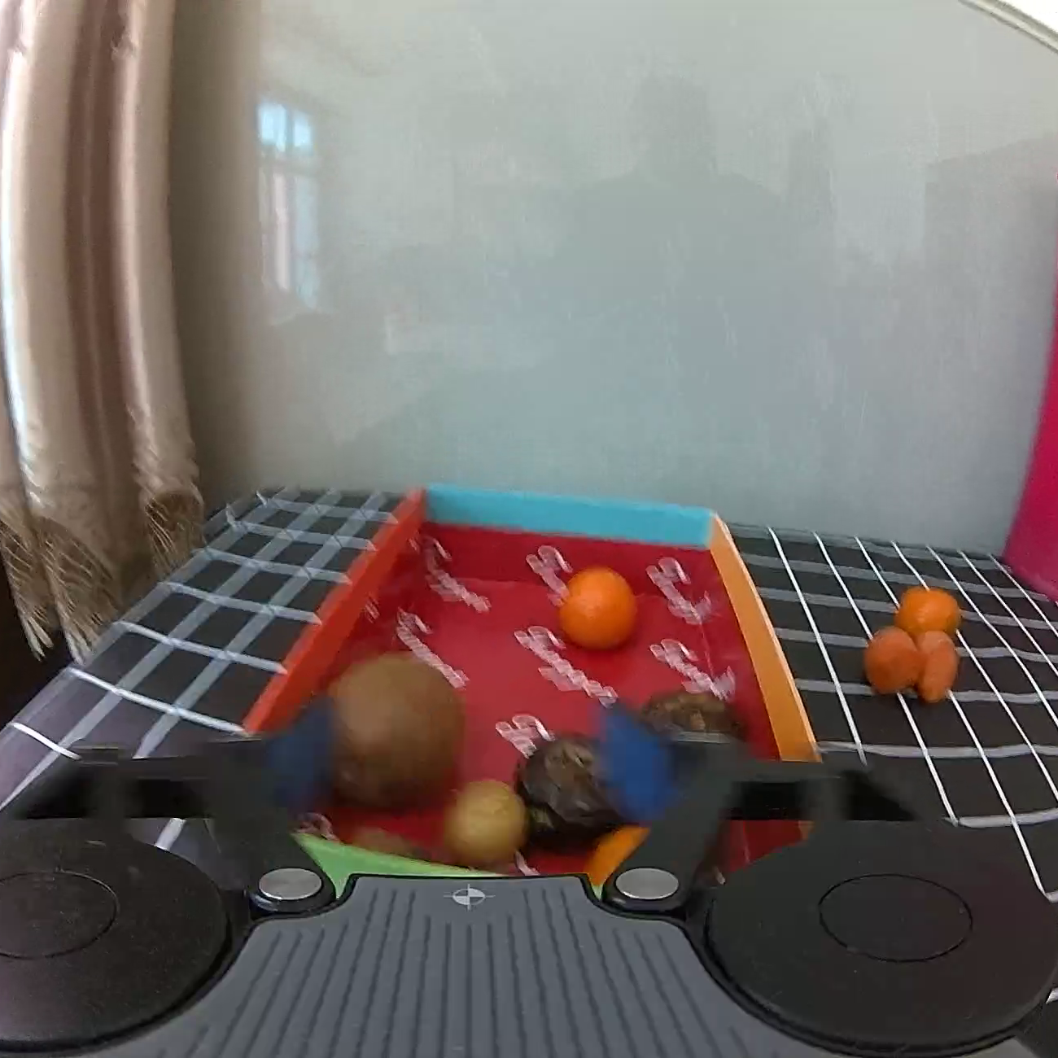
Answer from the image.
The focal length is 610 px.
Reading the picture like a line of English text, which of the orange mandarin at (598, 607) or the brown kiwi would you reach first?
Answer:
the brown kiwi
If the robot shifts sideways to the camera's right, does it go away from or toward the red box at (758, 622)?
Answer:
toward
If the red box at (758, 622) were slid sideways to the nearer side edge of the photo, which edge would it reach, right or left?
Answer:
right
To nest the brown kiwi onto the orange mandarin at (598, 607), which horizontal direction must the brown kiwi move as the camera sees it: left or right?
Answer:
right
